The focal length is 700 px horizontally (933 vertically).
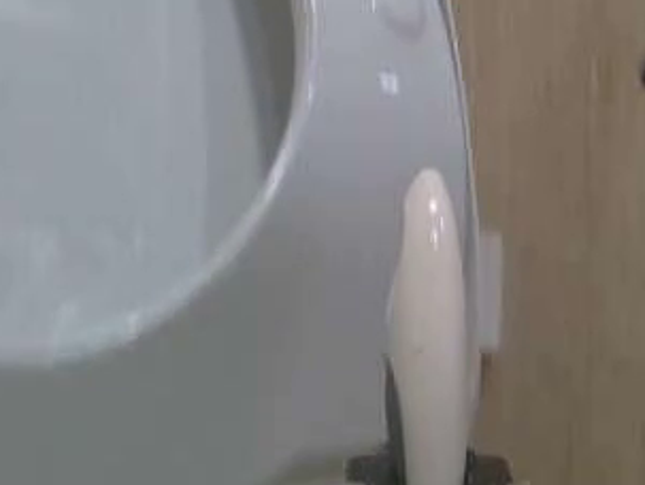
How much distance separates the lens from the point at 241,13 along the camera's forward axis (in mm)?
351

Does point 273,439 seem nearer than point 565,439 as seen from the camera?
Yes

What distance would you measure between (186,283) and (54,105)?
100 millimetres

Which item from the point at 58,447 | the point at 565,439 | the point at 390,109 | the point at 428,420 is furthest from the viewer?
the point at 565,439

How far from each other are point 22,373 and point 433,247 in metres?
0.14

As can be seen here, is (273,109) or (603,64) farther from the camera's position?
(603,64)

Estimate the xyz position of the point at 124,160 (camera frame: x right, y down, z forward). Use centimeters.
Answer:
(-8.8, -2.7, 32.5)

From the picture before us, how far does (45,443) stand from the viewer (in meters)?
0.24

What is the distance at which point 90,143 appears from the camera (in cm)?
32.1

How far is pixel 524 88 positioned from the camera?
688 mm

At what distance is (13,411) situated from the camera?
23.7 cm

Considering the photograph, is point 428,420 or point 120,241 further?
point 120,241

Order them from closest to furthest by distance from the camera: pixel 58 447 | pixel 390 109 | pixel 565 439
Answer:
pixel 58 447, pixel 390 109, pixel 565 439

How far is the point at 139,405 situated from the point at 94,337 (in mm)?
25

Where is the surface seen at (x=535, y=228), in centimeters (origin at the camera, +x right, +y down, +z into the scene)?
(20.9, -1.0, 66.1)

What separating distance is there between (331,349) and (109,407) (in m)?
0.09

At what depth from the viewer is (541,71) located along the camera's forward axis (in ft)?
2.20

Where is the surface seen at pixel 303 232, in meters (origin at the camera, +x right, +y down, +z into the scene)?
(-0.007, -0.003, 0.282)

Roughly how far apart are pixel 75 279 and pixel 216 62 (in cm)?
10.3

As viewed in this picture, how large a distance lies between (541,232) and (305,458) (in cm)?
42.6

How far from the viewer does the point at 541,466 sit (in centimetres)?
62.9

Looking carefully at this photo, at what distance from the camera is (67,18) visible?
326 millimetres

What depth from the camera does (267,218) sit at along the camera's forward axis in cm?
27.6
